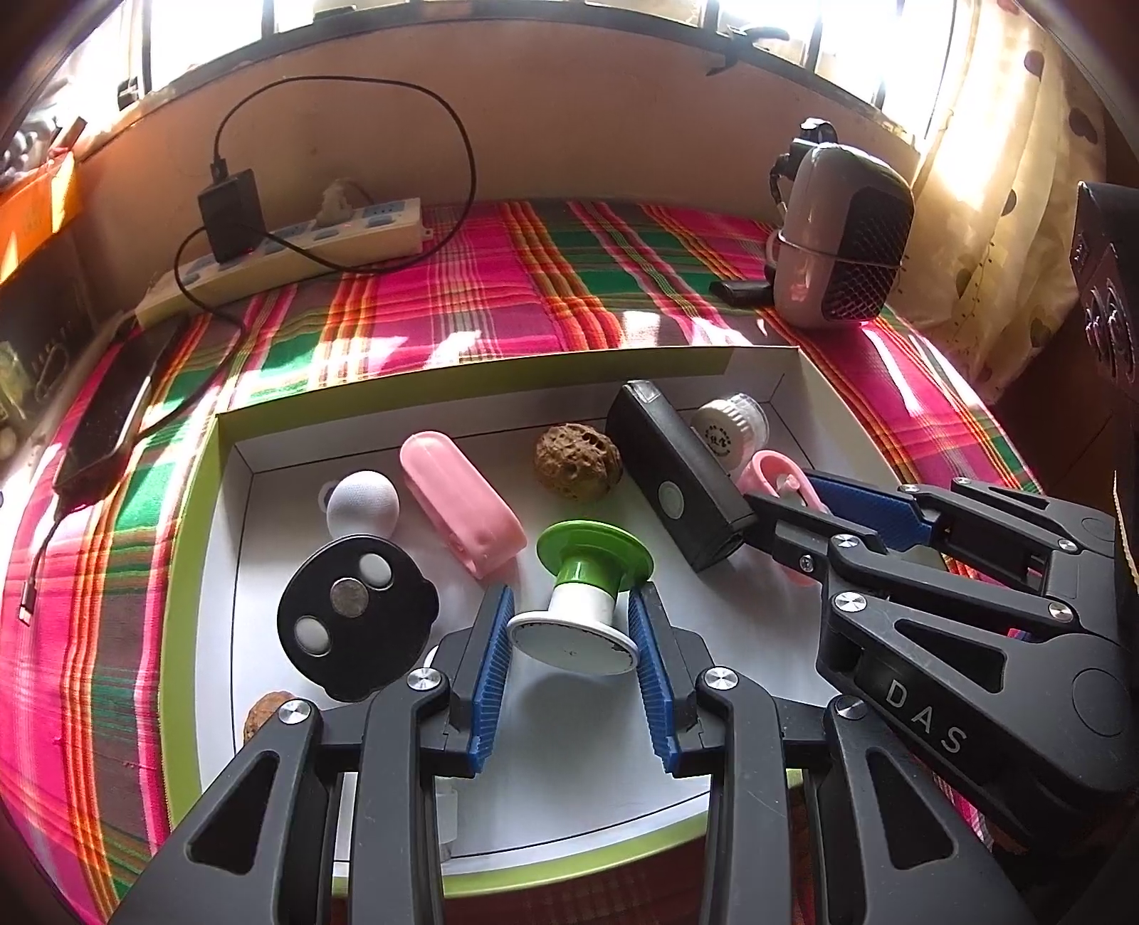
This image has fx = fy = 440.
1. closer one? the walnut at (576, 461) / the white tray at (497, 409)
(A) the walnut (B) the white tray
A
2. Any idea how wide the walnut at (576, 461) is?
(A) 1.7 cm (B) 2.8 cm
B
3. What is the distance between the camera and the green-and-white spool at (584, 594)?
(A) 22.4 cm (B) 47.9 cm (C) 10.5 cm
C
4. how far is the walnut at (576, 461) from the white tray at (497, 409) in real life
(A) 9.4 cm (B) 4.2 cm (C) 6.3 cm
B
